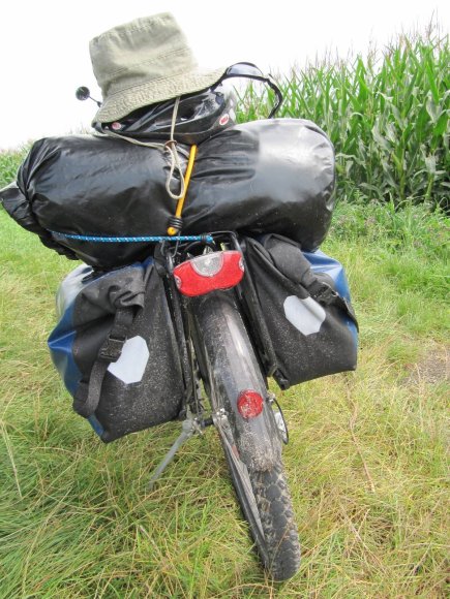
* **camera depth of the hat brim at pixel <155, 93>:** 5.7 ft
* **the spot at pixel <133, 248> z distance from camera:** 5.7 ft
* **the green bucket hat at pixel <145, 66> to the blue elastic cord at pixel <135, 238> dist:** 1.3 ft
